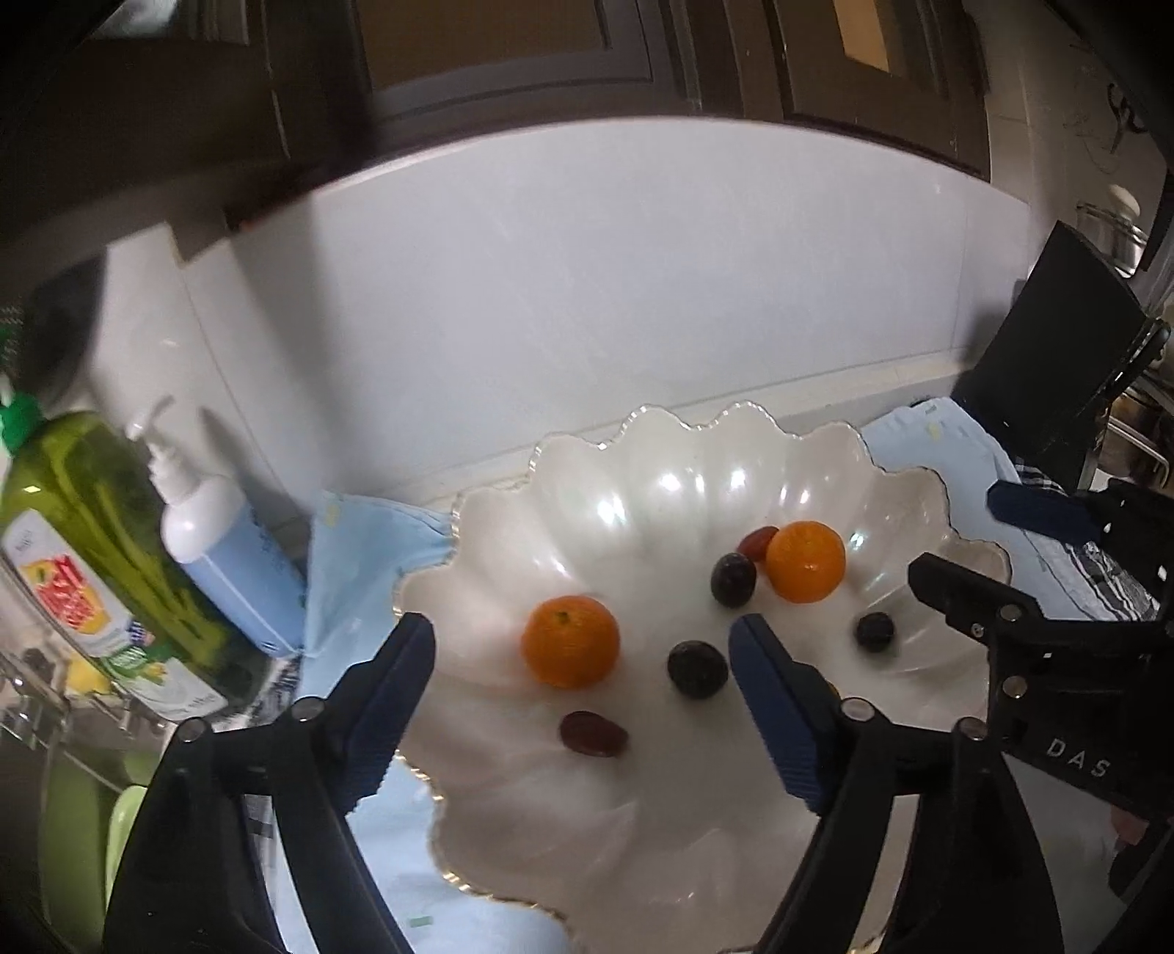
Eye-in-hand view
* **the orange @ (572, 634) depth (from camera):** 19.6 centimetres
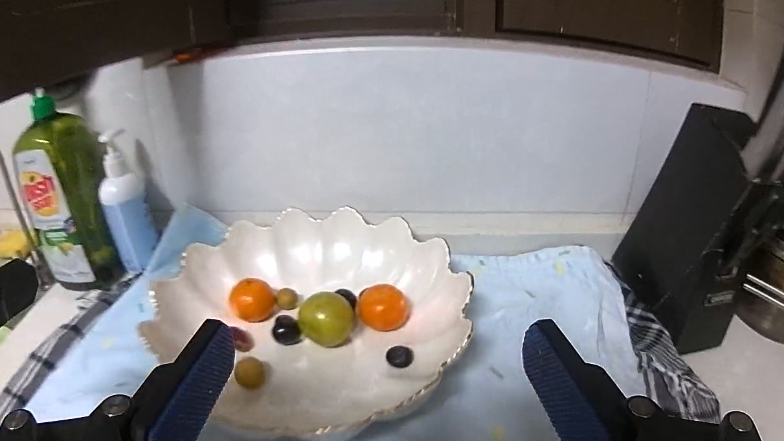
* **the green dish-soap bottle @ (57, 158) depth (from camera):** 33.8 centimetres
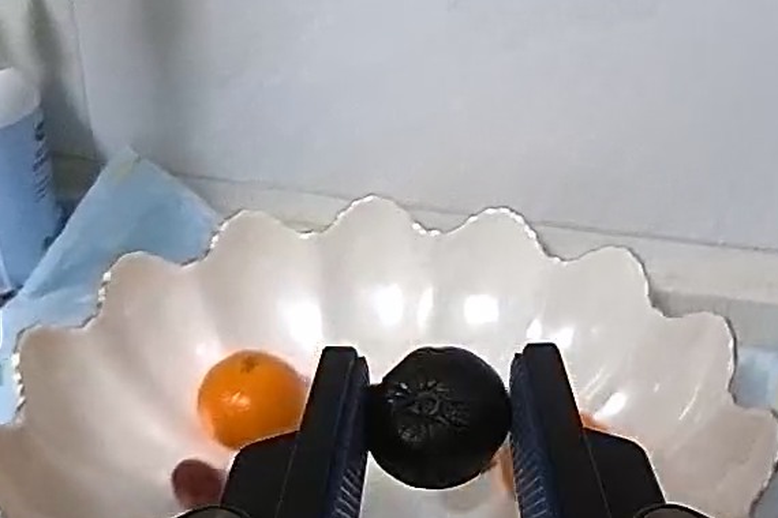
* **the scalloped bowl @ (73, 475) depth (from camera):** 28.1 centimetres
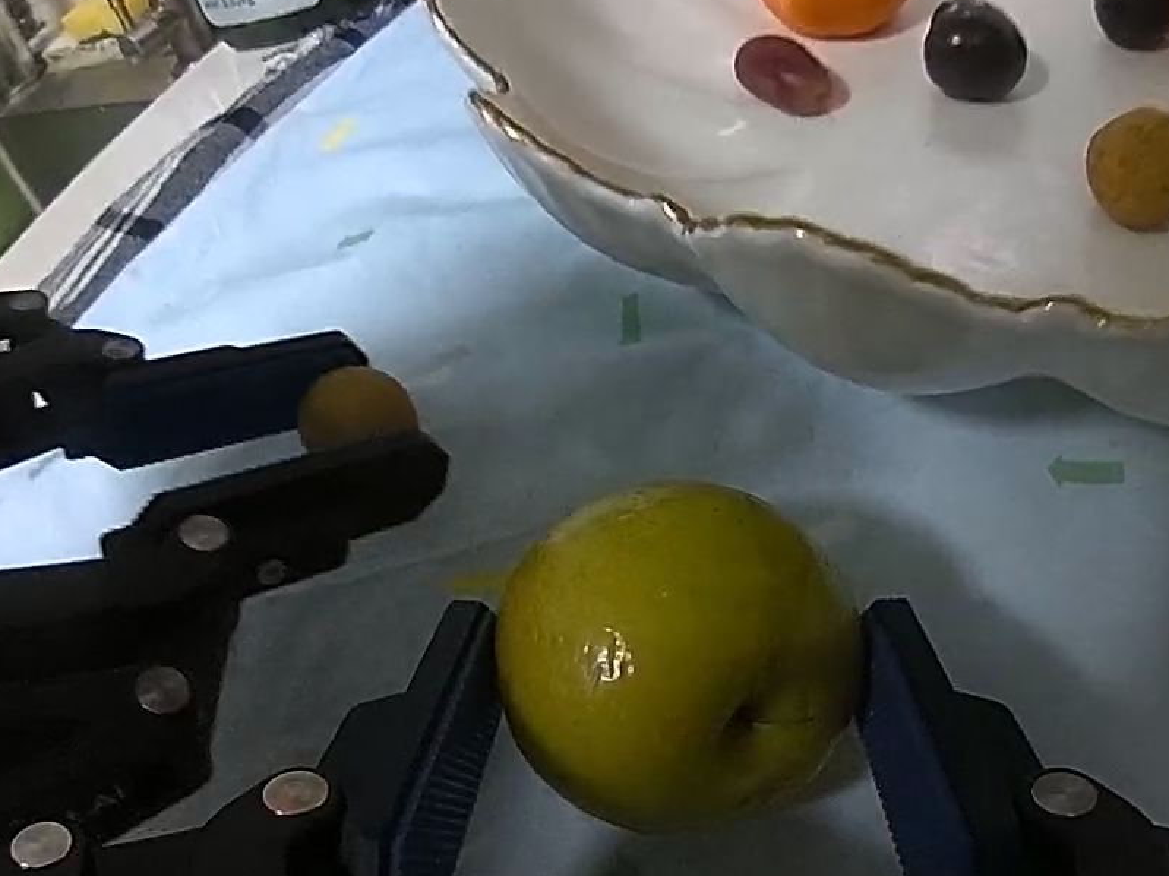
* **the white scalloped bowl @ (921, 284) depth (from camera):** 10.0 centimetres
